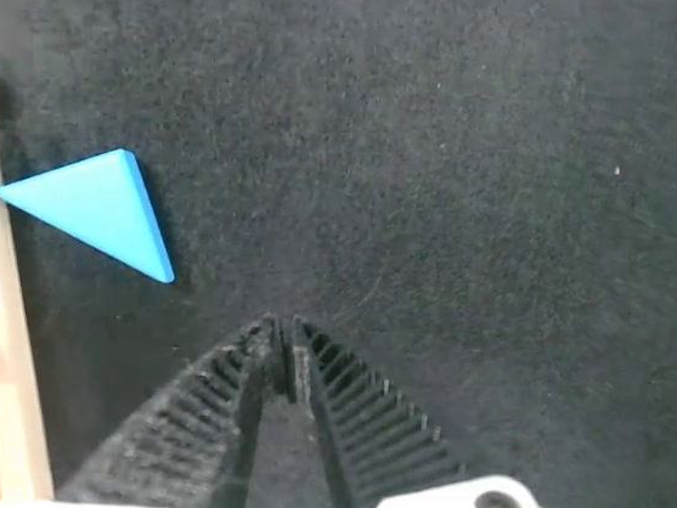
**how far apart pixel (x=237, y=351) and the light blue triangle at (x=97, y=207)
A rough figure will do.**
Straight line: 2 inches.

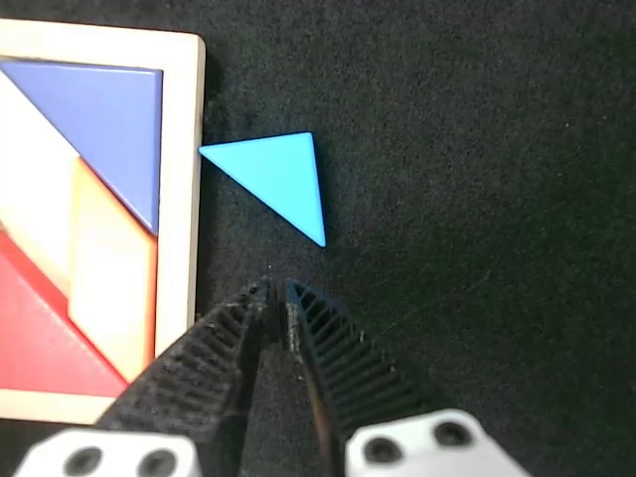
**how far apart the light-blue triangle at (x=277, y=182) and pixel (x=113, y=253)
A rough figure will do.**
Straight line: 2 inches.

